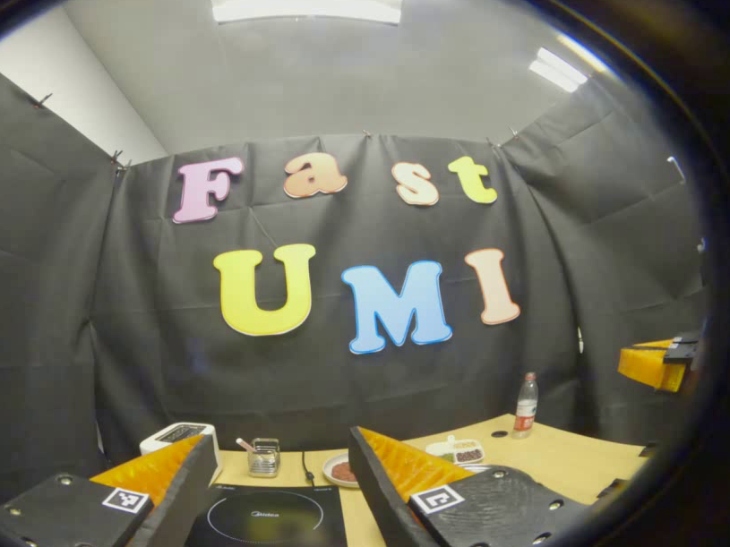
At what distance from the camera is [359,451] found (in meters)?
0.118

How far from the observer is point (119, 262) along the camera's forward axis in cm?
80.0

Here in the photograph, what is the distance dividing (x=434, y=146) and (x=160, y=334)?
4.978ft

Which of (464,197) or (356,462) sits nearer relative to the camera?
(356,462)

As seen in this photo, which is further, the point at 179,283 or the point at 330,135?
the point at 330,135

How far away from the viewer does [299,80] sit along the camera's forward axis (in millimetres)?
1805

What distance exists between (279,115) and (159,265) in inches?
78.31

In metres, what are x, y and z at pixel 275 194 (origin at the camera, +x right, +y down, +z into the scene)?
(-0.332, -0.356, 1.040)

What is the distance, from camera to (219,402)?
2.509 ft

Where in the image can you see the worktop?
(570, 462)

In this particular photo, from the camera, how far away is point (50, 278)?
503mm

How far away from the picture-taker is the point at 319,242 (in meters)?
1.005

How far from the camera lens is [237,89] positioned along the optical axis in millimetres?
1730

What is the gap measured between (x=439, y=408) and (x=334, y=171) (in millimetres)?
1107

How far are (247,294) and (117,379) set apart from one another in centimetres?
62.2

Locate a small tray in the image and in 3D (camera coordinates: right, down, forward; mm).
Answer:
[458,451], at (317, 555, 649)

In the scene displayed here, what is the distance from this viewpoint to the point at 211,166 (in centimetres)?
106.0

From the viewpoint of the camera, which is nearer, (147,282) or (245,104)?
(147,282)

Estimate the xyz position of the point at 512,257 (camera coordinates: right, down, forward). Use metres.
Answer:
(0.668, -0.090, 1.151)
